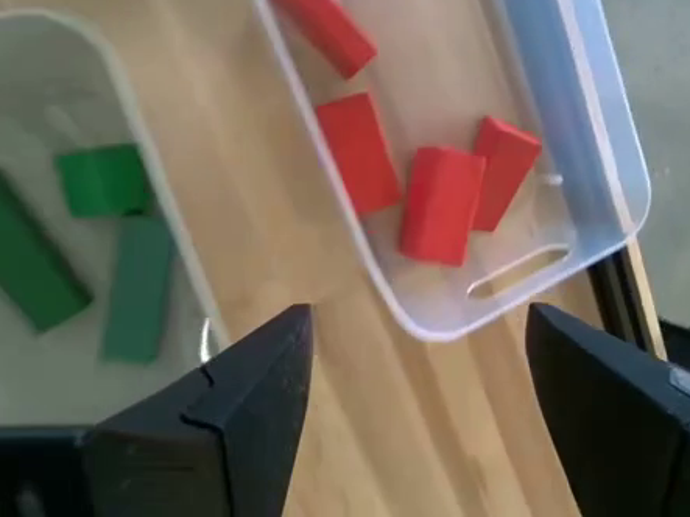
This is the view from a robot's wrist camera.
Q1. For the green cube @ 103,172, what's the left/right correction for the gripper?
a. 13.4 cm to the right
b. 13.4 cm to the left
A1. b.

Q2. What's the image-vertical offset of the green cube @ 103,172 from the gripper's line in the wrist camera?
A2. 0.4 cm up

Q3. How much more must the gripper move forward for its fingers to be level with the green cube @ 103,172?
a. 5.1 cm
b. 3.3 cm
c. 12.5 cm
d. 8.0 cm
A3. c.

